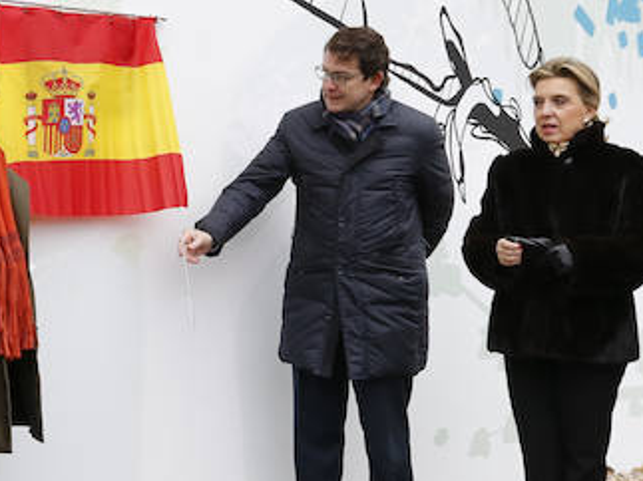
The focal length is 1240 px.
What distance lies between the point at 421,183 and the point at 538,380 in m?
0.84

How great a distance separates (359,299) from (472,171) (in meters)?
1.58

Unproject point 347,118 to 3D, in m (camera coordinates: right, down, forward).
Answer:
(0.09, -0.46, 4.68)

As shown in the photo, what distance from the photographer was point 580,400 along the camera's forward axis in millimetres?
4289

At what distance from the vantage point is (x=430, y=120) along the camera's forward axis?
472cm

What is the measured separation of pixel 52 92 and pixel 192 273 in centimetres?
95

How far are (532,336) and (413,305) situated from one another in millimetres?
530

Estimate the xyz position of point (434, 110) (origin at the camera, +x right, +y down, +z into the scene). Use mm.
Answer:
(505, -597, 5816)

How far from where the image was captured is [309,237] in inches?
186

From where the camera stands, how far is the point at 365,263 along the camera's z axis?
15.1ft

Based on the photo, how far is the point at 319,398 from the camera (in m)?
4.74

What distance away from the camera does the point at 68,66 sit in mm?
4316

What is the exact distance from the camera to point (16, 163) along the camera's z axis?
417 centimetres

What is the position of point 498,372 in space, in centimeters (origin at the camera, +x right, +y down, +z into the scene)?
(82, 62, 612)

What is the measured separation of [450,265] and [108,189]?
203cm

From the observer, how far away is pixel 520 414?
4431 millimetres

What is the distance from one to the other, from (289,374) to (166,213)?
93cm

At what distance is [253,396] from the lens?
5.07 metres
